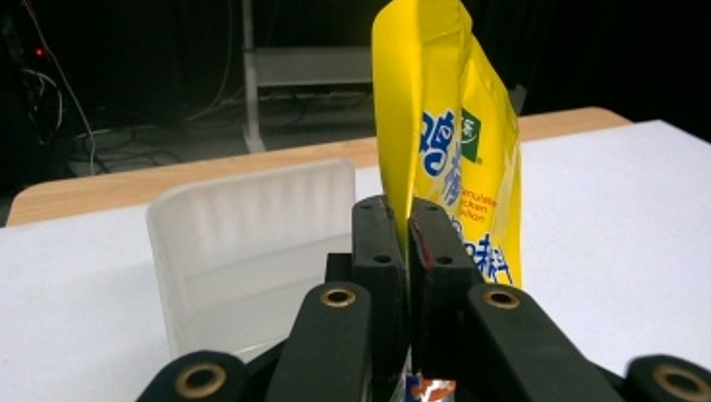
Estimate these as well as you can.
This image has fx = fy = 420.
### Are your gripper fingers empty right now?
No, they are holding a yellow packet.

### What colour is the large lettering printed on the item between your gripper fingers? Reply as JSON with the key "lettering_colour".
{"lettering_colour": "blue"}

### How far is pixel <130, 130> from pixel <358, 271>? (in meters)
1.875 meters

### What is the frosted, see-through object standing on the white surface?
A plastic container

